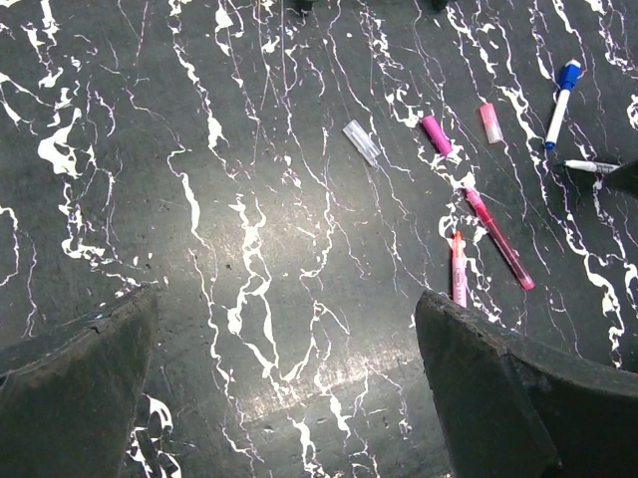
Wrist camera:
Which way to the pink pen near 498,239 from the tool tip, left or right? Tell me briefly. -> It's right for the pink pen near 498,239.
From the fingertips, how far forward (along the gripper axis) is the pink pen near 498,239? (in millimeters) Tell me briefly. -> Something like 186 millimeters.
